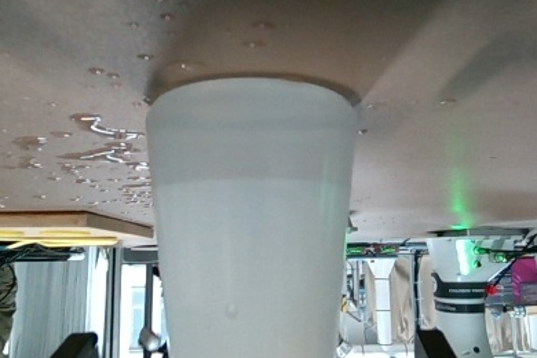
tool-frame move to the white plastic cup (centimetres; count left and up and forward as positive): [0, 3, -1]
